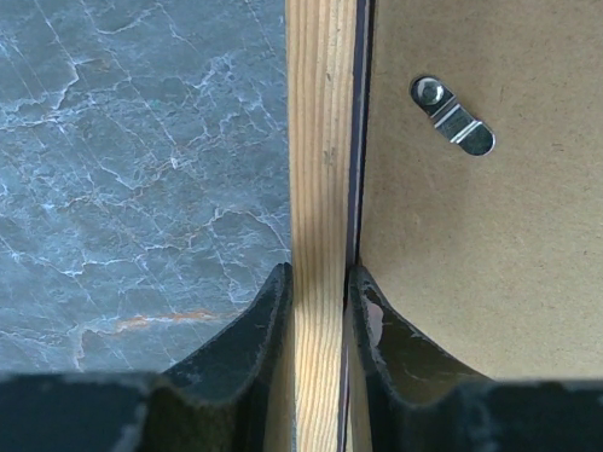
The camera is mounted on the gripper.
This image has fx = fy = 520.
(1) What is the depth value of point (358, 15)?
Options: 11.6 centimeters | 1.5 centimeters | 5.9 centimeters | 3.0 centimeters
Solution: 11.6 centimeters
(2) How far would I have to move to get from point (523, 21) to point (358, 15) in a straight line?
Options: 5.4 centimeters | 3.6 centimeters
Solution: 3.6 centimeters
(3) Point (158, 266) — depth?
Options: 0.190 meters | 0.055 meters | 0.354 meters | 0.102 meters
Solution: 0.190 meters
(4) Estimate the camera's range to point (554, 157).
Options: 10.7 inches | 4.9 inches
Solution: 4.9 inches
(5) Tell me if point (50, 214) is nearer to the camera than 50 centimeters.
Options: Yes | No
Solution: Yes
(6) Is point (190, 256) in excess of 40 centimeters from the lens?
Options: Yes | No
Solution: No
